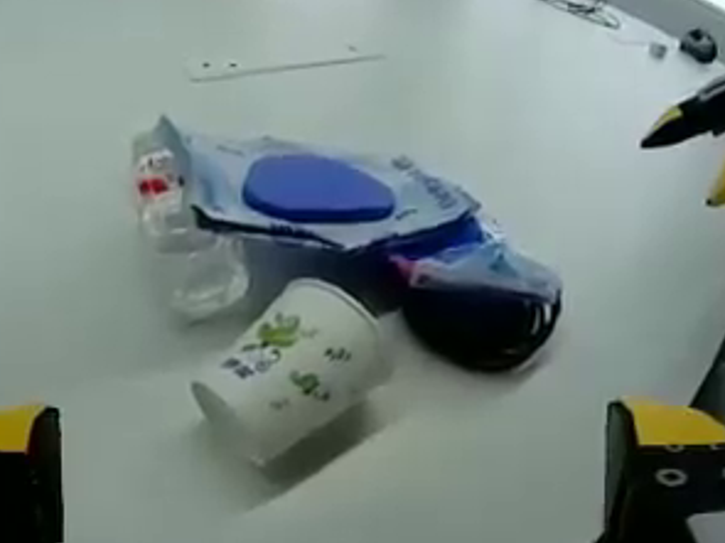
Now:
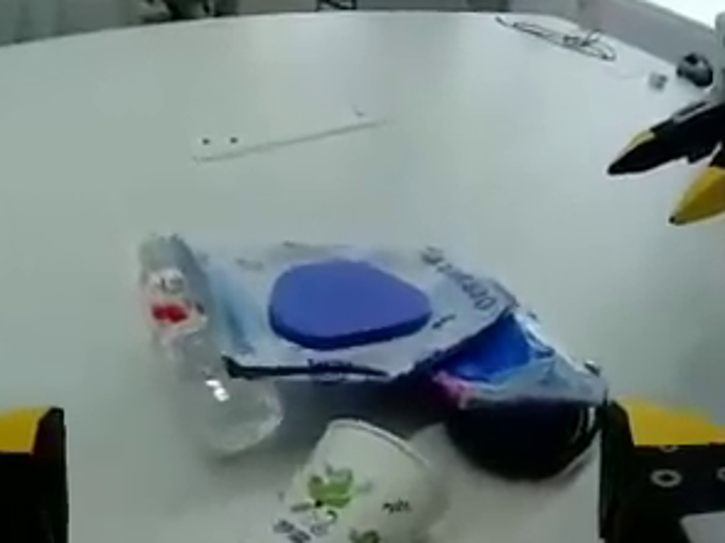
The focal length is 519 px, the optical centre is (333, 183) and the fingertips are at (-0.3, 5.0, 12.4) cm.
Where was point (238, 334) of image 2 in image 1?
[210, 198]
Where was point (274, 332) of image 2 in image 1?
[245, 204]
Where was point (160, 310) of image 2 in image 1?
[146, 184]
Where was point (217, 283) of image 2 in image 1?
[198, 162]
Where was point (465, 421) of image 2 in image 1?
[419, 301]
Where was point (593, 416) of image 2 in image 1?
[550, 317]
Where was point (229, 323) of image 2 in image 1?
[204, 188]
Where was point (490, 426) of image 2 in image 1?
[443, 308]
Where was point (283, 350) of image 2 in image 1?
[251, 215]
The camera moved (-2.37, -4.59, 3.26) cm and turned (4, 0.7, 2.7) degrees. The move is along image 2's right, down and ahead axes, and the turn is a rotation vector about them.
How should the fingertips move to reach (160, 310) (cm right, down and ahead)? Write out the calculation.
Same point in image 1: (146, 184)
Lens distortion: too large to triangulate
Depth ≈ 29.0 cm
Right of the camera ≈ -10.3 cm
Down from the camera ≈ 7.6 cm
Offset = (right, down, depth) − fingertips = (-10.3, 7.6, 29.0) − (-0.3, 5.0, 12.4) = (-10.0, 2.6, 16.6) cm
If I closed now, would that point be between the fingertips? no
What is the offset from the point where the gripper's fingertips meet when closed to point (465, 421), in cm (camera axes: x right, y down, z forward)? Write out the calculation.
Same point in image 1: (419, 301)
Lens distortion: too large to triangulate
Depth ≈ 28.6 cm
Right of the camera ≈ 8.1 cm
Down from the camera ≈ 14.5 cm
Offset = (right, down, depth) − fingertips = (8.1, 14.5, 28.6) − (-0.3, 5.0, 12.4) = (8.4, 9.5, 16.2) cm
If I closed now, would that point be between the fingertips? no
